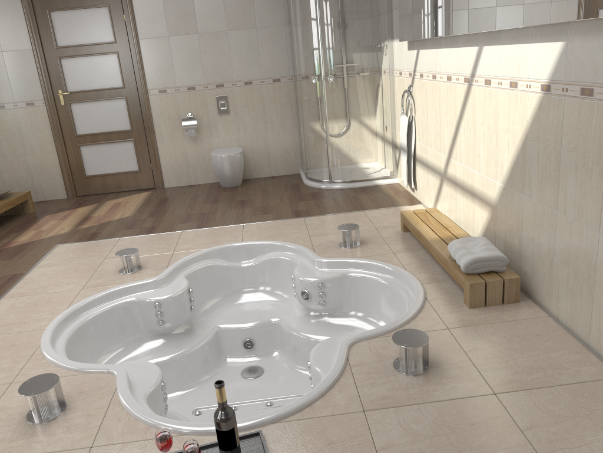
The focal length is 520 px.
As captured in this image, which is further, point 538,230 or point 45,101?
point 45,101

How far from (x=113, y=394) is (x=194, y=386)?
1118 mm

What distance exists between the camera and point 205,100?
560cm

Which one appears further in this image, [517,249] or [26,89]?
[26,89]

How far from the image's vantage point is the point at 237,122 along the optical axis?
18.7 ft

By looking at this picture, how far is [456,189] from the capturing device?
11.7ft

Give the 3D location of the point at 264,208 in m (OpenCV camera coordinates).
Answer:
(-0.33, -0.16, 4.68)

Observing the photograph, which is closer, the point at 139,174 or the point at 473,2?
the point at 473,2

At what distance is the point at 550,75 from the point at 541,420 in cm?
143

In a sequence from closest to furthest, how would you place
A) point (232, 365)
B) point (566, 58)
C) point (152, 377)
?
point (566, 58)
point (152, 377)
point (232, 365)

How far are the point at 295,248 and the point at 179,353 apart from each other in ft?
3.38

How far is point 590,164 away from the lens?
6.75 feet

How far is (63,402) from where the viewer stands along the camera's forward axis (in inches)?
84.3

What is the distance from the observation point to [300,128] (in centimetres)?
553

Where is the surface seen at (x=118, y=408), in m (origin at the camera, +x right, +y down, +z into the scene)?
(-0.73, 0.73, 2.09)

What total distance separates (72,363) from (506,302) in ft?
6.91

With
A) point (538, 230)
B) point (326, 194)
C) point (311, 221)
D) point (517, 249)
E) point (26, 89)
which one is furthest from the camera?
point (26, 89)

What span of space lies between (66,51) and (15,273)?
2.74 metres

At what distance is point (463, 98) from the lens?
327 centimetres

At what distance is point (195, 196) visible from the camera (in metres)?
5.33

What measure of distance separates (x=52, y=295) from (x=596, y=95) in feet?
10.1

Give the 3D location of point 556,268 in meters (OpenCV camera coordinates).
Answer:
(1.17, 0.19, 2.39)

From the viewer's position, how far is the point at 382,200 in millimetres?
4591
